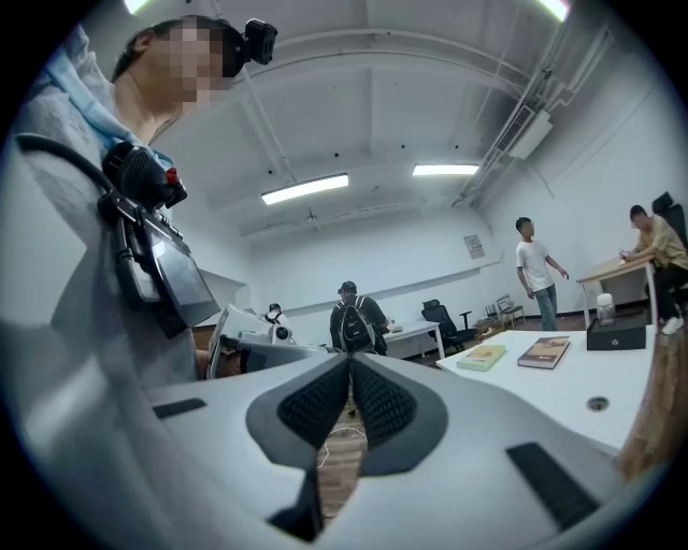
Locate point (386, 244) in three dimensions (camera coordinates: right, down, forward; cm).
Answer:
(74.1, -57.7, 328.9)

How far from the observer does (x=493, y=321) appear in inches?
101.46

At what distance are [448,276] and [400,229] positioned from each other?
4.769 ft

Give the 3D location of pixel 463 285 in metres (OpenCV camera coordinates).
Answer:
(2.428, 0.284, 3.057)

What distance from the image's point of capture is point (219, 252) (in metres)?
2.422

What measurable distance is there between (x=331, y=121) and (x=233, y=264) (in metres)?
2.939

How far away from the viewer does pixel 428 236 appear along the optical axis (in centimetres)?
328.4

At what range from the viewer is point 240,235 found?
9.940ft

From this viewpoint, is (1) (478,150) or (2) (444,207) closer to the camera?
(1) (478,150)

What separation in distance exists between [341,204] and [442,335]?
10.104 feet

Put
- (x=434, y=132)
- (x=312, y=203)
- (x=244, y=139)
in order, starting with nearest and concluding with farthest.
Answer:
(x=244, y=139)
(x=434, y=132)
(x=312, y=203)

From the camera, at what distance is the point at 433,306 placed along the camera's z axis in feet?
9.014

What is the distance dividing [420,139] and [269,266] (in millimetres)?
3753

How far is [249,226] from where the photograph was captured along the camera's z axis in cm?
307.3

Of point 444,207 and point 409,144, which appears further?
point 444,207

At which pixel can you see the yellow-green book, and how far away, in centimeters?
(479,356), 62.1 centimeters

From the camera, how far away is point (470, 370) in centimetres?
57.6

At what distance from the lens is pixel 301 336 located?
9.861ft
